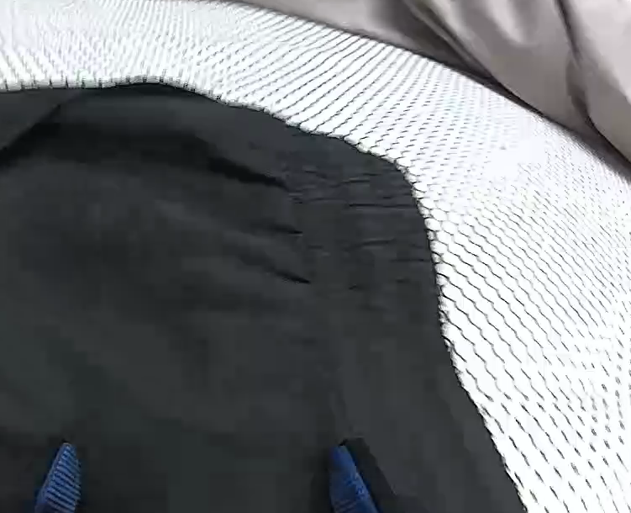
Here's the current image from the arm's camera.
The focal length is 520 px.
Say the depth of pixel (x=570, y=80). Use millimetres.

399

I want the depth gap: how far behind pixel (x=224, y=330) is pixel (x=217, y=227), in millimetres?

25

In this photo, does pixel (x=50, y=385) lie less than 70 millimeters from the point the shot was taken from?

no

